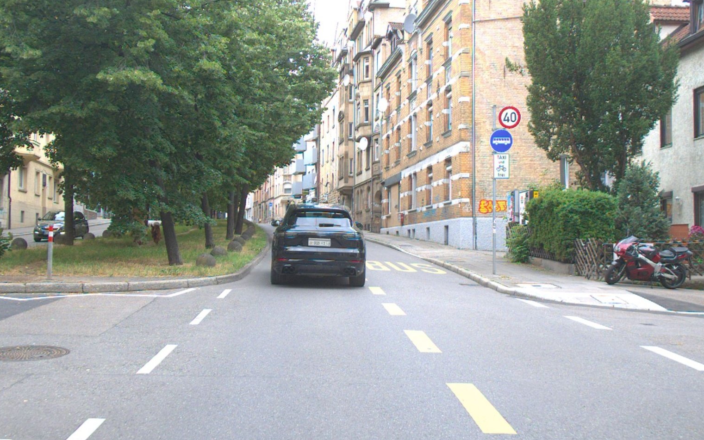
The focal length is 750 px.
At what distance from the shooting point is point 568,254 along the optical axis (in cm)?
2013

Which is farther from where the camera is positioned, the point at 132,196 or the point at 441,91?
the point at 441,91

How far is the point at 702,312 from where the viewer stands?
14.4 meters

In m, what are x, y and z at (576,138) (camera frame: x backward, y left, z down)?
(-23.06, -6.85, -2.38)

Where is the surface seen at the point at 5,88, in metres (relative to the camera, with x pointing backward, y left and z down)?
(-15.95, 7.51, -2.72)

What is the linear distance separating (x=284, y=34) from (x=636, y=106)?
10.5 m

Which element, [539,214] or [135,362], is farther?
[539,214]

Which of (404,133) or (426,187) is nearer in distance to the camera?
(426,187)

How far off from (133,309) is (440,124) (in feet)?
90.8

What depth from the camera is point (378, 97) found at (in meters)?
55.8

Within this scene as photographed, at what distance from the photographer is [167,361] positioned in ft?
24.8

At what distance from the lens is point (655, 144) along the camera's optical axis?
27.2m

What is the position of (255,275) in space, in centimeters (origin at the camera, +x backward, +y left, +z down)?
(-1786, 230, 127)

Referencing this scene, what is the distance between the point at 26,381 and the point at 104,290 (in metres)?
6.91

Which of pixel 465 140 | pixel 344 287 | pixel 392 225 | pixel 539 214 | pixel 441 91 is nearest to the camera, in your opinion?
pixel 344 287

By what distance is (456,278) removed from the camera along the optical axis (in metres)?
19.6

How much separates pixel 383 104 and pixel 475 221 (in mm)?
18822

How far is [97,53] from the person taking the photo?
1679cm

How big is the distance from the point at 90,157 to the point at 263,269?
229 inches

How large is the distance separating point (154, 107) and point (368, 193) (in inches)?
1711

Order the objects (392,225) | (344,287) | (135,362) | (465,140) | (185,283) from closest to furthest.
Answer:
1. (135,362)
2. (185,283)
3. (344,287)
4. (465,140)
5. (392,225)

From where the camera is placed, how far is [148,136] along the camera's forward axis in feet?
54.5

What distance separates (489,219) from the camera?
33.5 metres
